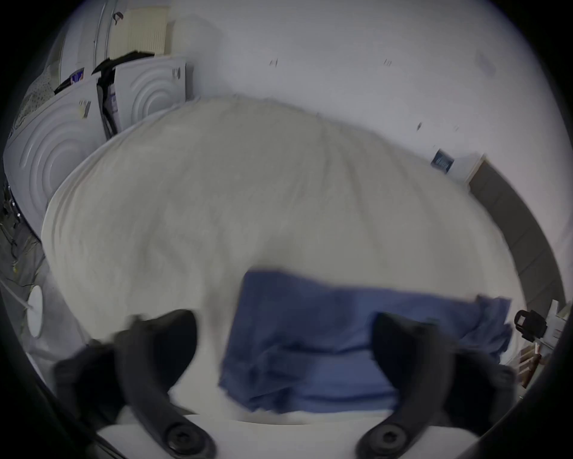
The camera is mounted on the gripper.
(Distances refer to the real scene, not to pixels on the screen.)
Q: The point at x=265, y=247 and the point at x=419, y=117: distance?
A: Around 48 in, point to point.
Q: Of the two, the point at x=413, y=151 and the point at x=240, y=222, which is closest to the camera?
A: The point at x=240, y=222, it seems.
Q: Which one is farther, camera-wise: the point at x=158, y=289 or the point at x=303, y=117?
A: I'd go with the point at x=303, y=117.
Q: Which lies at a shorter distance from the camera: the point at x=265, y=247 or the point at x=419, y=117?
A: The point at x=265, y=247, it seems.
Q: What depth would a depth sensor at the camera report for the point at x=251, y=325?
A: Approximately 6 in.
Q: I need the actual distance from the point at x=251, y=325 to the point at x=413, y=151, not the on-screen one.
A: Looks like 51 in.
